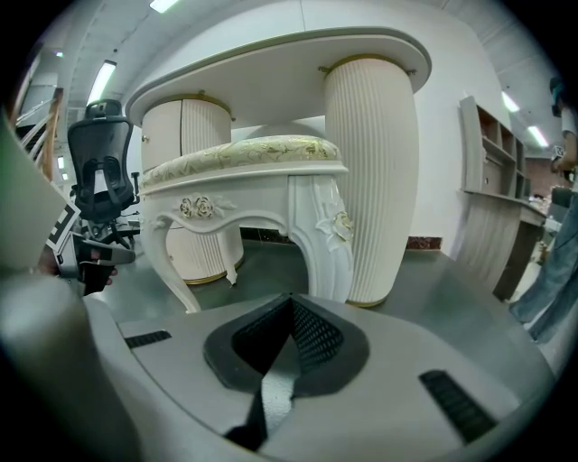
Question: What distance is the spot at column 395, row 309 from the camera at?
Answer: approximately 37.7 centimeters

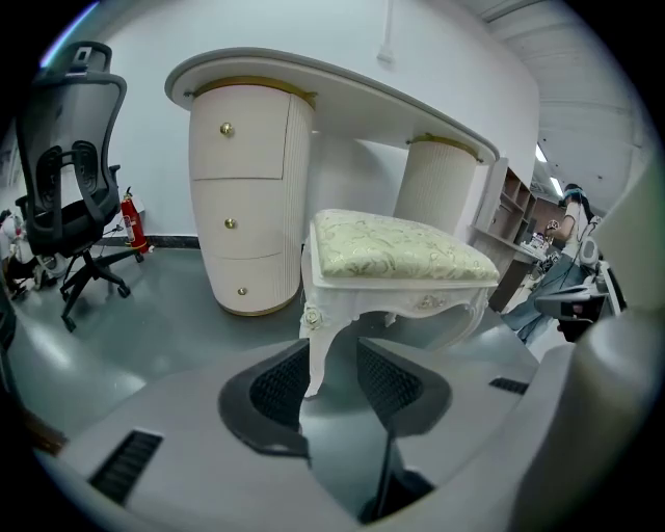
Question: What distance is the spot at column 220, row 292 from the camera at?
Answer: approximately 49.6 centimeters

